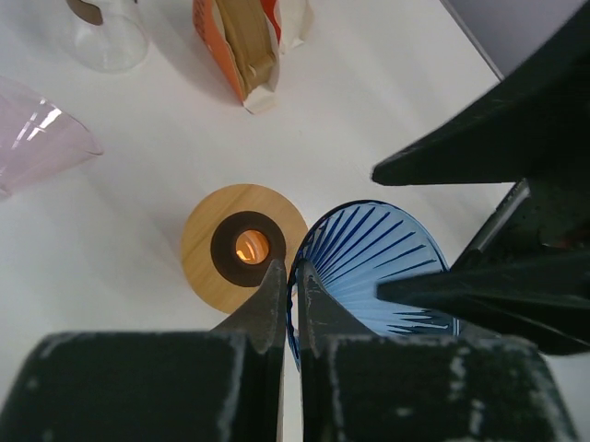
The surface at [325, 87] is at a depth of 21.7 in.
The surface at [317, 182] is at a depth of 20.4 in.
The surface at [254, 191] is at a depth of 13.3 in.
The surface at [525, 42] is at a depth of 26.9 in.
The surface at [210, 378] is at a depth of 1.3 in.
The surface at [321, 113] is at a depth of 21.3 in.
